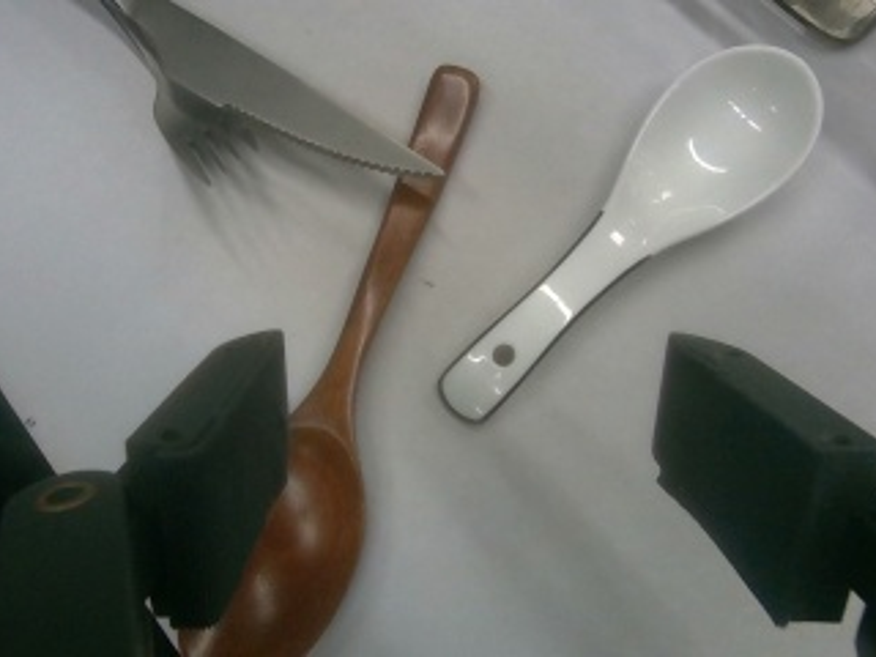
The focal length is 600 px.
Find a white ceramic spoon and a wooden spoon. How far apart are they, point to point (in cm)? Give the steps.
White ceramic spoon: at (726, 135), depth ≈ 17.6 cm
Wooden spoon: at (299, 568), depth ≈ 14.4 cm
Difference in the image plane ≈ 16.7 cm
Depth difference = 17.6 − 14.4 = 3.2 cm
Distance = √(difference in the image plane² + depth difference²) = √(16.7² + 3.2²) = 17.0 cm
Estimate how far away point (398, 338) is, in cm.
17.3
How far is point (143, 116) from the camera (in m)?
0.19
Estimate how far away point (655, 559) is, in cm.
15.7
